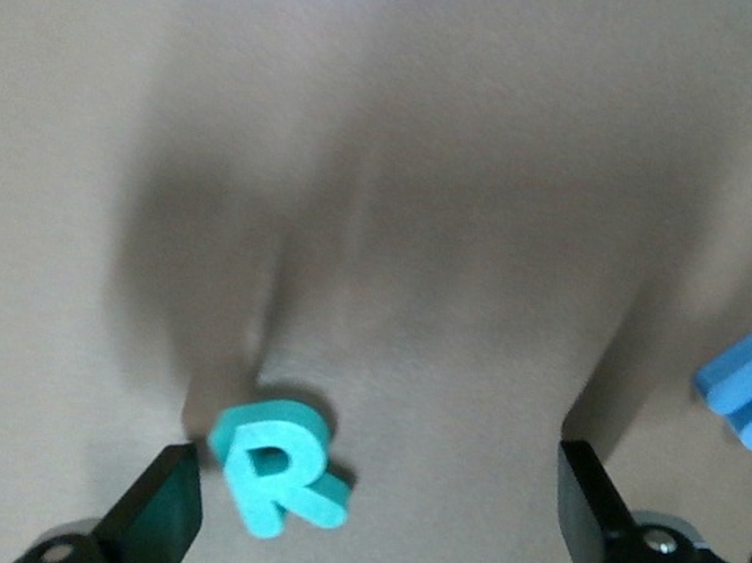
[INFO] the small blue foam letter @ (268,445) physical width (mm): 24
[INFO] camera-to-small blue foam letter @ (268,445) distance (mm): 142
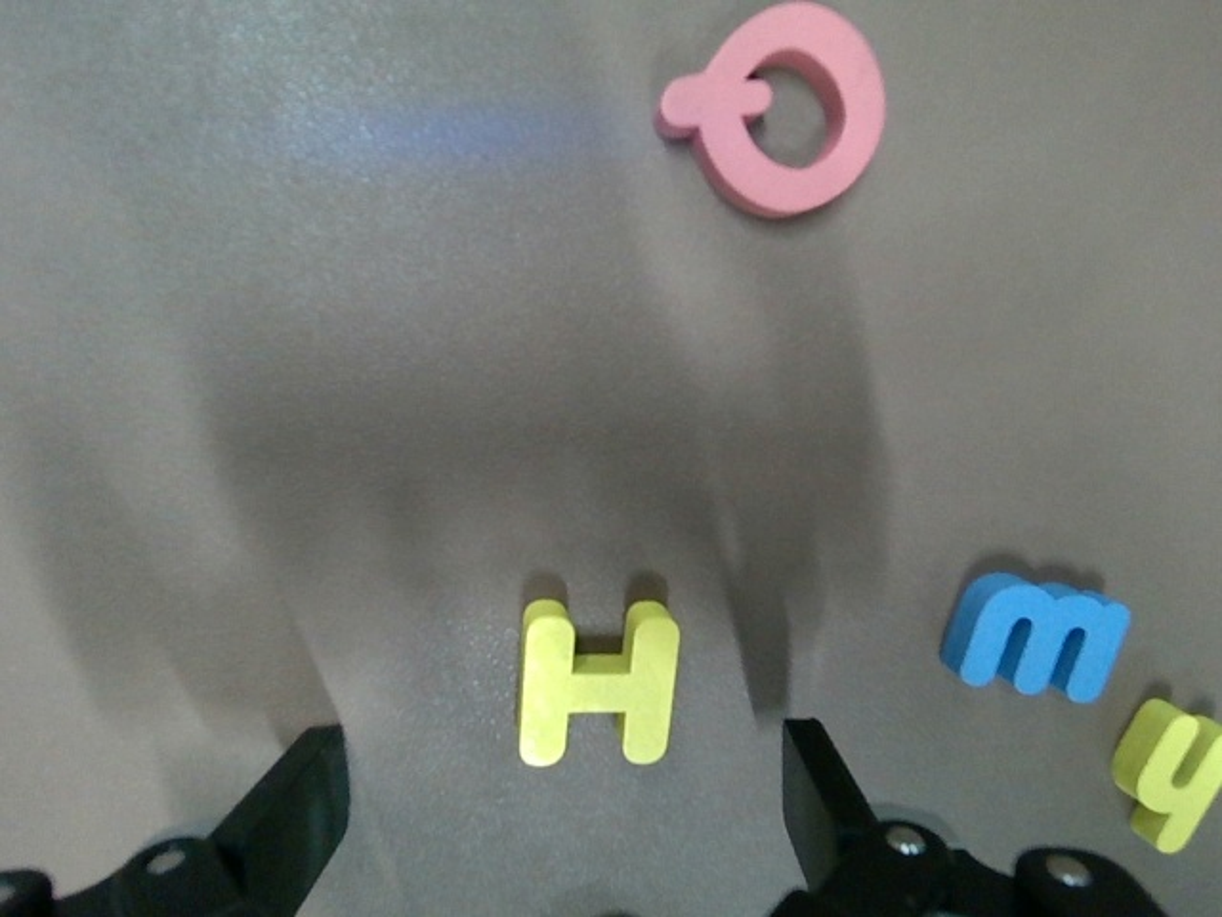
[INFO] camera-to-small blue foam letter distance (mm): 155
